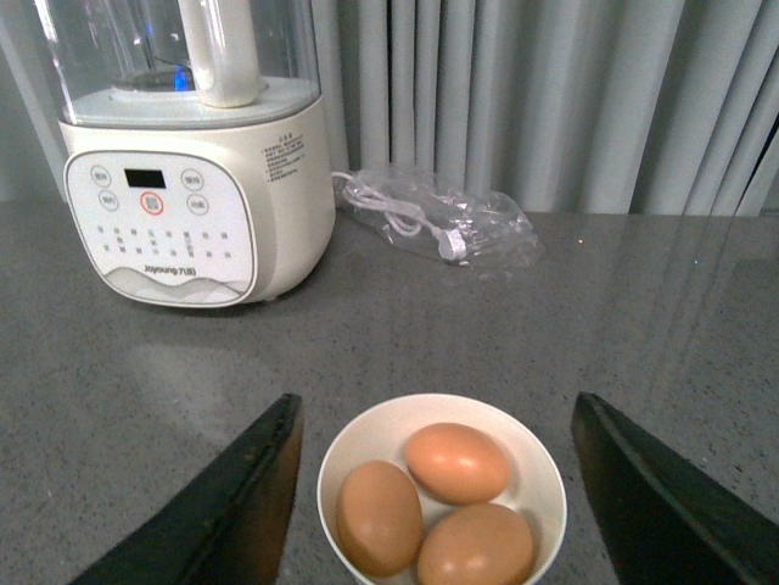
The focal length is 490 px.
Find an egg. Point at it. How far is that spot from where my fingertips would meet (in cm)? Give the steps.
Where the fingertips would meet: pixel (428, 407), depth ≈ 10.0 cm
Egg: pixel (455, 462), depth ≈ 25.3 cm
Forward = object depth - fingertip depth = 25.3 - 10.0 = 15.3 cm
Right of the fingertips ≈ 2.6 cm
Down from the fingertips ≈ 6.3 cm
Straight-line distance = √(forward² + right² + down²) = √(15.3² + 2.6² + 6.3²) = 16.7 cm
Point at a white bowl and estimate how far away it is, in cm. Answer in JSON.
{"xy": [377, 435], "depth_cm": 27.3}
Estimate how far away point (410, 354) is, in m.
0.393
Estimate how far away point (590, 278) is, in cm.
49.9
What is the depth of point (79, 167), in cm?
36.3
